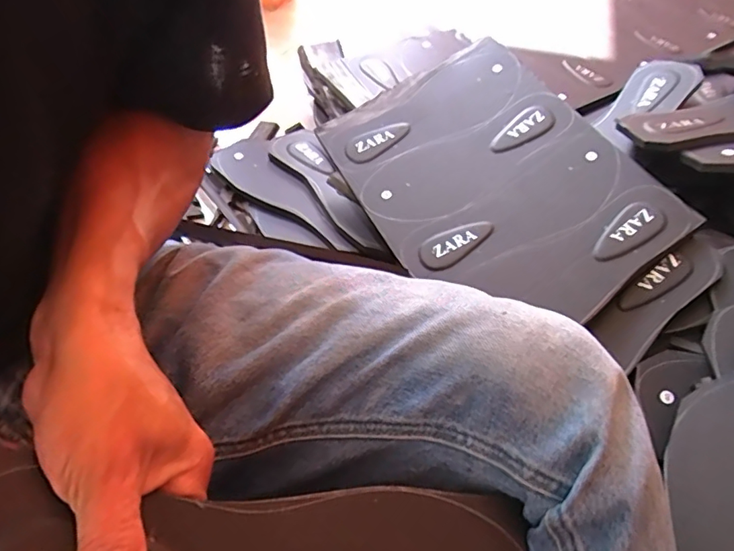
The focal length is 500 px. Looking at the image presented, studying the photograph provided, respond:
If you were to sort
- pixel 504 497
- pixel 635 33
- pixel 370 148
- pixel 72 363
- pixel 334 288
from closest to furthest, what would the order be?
1. pixel 72 363
2. pixel 504 497
3. pixel 334 288
4. pixel 370 148
5. pixel 635 33

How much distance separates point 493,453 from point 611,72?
24.11 inches

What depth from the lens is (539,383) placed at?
246 mm

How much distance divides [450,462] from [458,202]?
31.6cm

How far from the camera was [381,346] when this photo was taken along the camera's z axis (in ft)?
0.92

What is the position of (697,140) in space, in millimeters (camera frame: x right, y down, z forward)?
(321, -131, 456)

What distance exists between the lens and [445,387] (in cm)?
26.0

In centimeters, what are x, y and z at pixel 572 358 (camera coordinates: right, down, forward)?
(10.8, 4.4, 25.1)

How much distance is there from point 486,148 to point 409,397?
0.37 m

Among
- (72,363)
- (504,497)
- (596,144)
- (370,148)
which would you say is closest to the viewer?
(72,363)

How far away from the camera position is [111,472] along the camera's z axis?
20.5cm

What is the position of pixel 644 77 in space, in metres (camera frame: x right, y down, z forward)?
(0.328, -0.233, 0.559)

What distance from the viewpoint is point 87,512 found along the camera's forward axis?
200mm

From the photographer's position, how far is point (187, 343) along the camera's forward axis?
32.4cm

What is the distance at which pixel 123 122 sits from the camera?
0.32 meters

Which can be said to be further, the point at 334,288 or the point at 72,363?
the point at 334,288

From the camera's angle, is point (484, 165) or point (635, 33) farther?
point (635, 33)

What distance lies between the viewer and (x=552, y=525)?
234 mm

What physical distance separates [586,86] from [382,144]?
31.6 centimetres

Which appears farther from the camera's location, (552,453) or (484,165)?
(484,165)

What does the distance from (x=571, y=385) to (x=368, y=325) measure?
0.378 feet

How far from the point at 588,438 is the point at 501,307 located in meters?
0.08

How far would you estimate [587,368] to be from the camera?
24.9 cm
